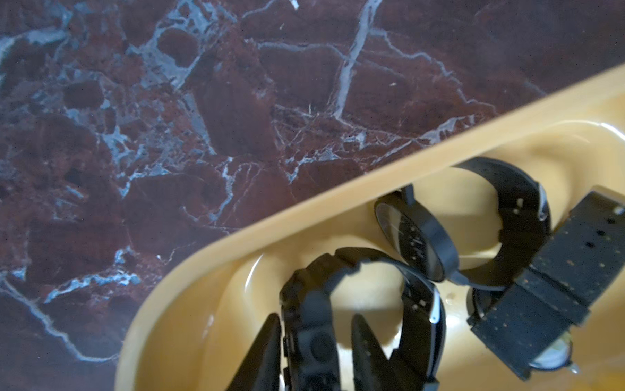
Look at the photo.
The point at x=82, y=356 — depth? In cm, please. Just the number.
13.9
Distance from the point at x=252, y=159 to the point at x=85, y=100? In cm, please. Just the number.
8.9
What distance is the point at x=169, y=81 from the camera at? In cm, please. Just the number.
11.9
